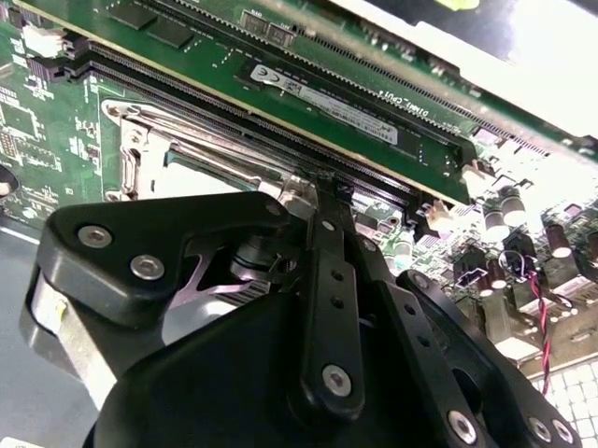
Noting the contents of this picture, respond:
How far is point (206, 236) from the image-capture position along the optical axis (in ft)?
0.302

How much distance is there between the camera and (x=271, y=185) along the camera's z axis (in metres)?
0.156

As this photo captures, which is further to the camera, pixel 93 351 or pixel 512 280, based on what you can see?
pixel 512 280

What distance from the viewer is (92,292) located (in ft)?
0.223

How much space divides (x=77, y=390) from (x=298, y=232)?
157 millimetres

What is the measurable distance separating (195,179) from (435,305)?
0.355 ft

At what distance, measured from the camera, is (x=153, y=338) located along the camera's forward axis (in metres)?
0.071

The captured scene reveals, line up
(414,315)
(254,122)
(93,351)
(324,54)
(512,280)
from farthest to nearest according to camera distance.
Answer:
(512,280)
(254,122)
(324,54)
(414,315)
(93,351)

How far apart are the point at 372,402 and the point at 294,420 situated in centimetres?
1.8

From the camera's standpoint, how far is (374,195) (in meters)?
0.154

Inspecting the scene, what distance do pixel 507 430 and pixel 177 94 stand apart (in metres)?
0.140

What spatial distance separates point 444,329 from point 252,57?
0.099 m

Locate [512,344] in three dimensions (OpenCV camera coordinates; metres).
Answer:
(0.094, 0.054, 0.161)

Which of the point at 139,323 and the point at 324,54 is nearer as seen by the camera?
the point at 139,323

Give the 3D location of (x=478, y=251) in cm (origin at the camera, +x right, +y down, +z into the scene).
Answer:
(7.9, 1.3, 16.1)

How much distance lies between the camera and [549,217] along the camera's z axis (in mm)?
143

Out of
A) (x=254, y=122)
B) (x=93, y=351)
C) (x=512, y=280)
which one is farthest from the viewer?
(x=512, y=280)

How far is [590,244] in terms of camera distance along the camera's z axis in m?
0.144

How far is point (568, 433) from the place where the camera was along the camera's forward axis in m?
0.078

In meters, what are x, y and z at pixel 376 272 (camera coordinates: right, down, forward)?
(0.023, 0.015, 0.110)

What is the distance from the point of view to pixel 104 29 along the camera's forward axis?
95 mm

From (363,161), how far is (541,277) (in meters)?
0.111

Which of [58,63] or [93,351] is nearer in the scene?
[93,351]
